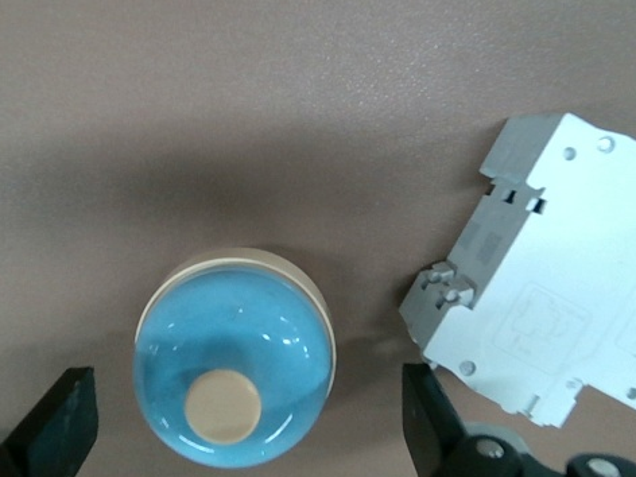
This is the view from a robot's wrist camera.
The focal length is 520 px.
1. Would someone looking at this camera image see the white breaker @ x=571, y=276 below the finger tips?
no
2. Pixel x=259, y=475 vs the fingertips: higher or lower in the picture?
lower
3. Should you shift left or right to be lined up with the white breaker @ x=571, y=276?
right
